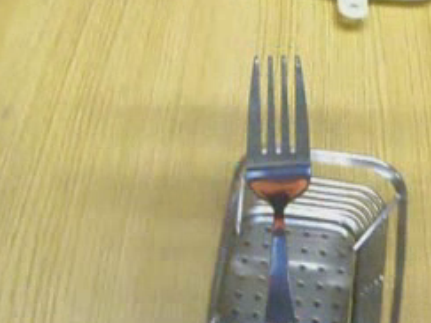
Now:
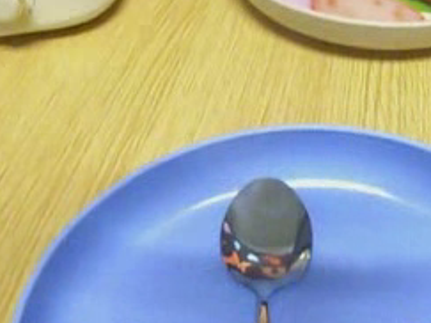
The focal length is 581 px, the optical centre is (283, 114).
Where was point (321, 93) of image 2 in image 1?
out of view
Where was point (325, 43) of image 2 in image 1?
out of view
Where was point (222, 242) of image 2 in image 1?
out of view
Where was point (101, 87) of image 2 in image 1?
out of view
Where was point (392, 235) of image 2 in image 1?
out of view
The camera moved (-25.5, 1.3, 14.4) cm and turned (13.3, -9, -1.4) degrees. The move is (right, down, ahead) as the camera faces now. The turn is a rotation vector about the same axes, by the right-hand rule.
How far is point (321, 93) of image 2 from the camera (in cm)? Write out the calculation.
Match in image 1: out of view, so can't triangulate
Estimated depth ≈ 31.3 cm
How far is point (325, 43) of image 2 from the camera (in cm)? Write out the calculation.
Match in image 1: out of view, so can't triangulate
Estimated depth ≈ 34.9 cm
